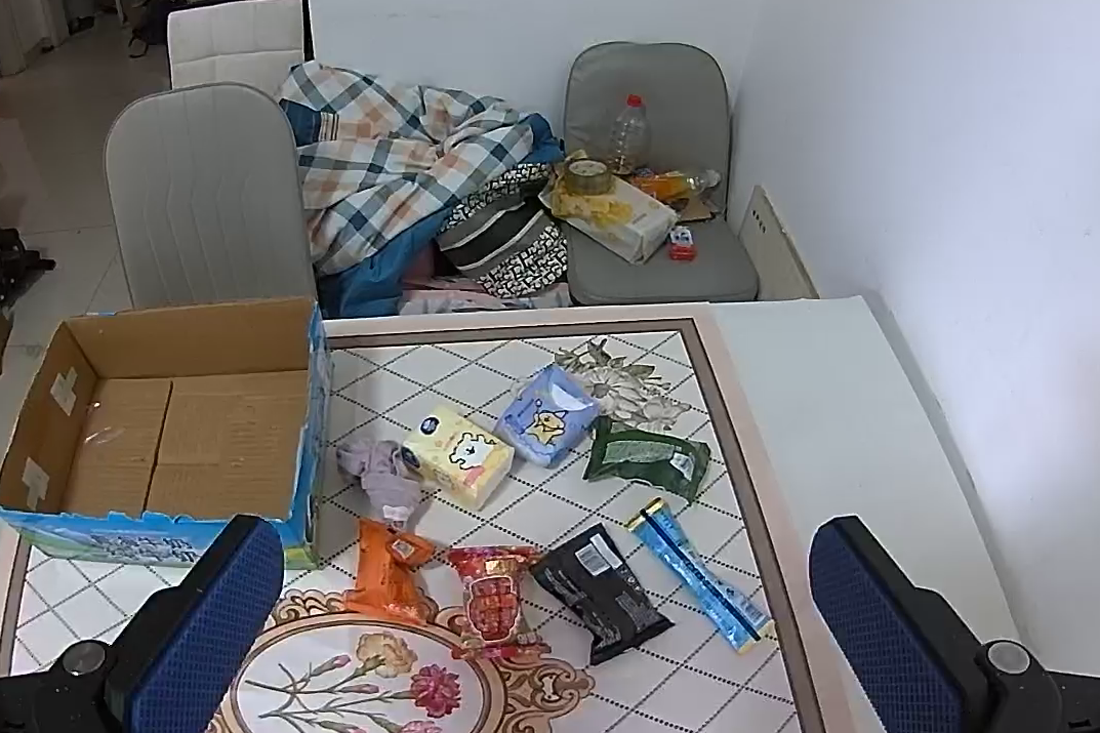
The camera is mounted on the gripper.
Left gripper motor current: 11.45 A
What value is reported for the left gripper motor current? 11.45 A
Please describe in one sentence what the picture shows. A robot's two grippers are positioned over a table with a patterned cover, on which an open cardboard box and an assortment of small packaged items are placed, with chairs holding fabric and other belongings behind it.
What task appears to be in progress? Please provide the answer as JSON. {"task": "picking up items from the table and placing them in the cardboard box", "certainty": "likely, but not confirmed by a single image"}
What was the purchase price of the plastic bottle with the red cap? The photo does not reveal its price.
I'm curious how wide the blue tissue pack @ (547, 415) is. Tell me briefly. Looks like 10.3 centimetres.
